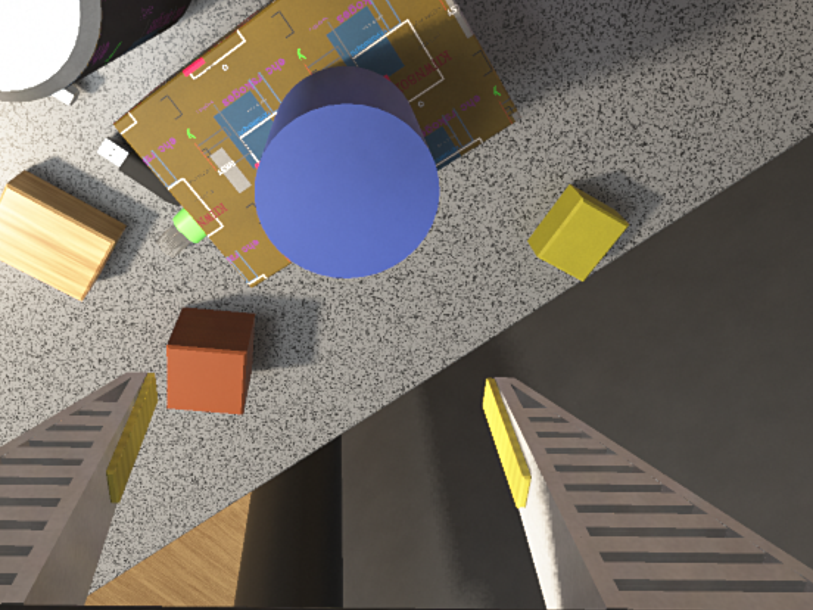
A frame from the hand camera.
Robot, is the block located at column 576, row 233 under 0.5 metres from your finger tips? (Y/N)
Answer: Y
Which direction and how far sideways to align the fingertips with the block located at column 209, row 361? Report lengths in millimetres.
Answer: left 57 millimetres
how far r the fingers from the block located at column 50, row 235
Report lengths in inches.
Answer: 9.1 inches
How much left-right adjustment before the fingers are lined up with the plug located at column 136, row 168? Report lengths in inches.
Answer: left 3.5 inches
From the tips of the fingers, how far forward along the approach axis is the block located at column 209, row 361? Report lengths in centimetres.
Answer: 17.0 centimetres
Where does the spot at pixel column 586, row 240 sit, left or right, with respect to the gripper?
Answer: right
